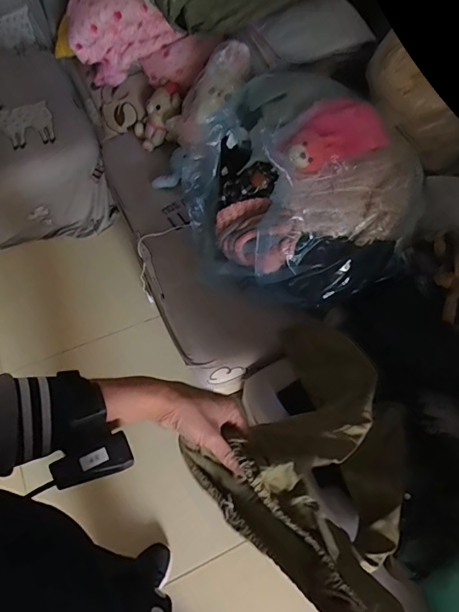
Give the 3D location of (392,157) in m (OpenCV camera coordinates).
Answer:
(0.390, -0.354, 1.023)

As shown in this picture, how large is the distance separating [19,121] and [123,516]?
1393mm

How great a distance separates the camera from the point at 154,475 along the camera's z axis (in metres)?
1.191

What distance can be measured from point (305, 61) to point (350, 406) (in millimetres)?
987

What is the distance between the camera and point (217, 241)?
3.913 feet

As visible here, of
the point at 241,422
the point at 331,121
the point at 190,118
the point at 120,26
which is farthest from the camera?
the point at 120,26

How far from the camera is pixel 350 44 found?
1192mm

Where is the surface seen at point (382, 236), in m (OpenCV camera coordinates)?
(0.368, -0.168, 1.033)

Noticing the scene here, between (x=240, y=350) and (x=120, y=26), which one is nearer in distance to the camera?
(x=240, y=350)

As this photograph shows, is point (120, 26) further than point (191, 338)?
Yes

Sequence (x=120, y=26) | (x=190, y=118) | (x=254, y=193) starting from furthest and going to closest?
1. (x=120, y=26)
2. (x=190, y=118)
3. (x=254, y=193)

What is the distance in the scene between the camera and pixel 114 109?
61.41 inches

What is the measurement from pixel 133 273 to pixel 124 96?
2.104ft

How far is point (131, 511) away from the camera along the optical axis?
3.822ft

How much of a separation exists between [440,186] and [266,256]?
2.020 ft

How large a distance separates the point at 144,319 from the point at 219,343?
482 mm

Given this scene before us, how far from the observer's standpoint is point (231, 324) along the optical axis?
3.787 ft

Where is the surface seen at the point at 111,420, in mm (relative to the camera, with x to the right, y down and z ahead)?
(-113, 109, 409)

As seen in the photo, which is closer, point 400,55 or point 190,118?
point 400,55

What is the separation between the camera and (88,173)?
1.617 m

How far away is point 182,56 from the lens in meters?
1.364

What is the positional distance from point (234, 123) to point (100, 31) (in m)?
0.748

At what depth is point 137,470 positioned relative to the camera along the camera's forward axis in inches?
46.64
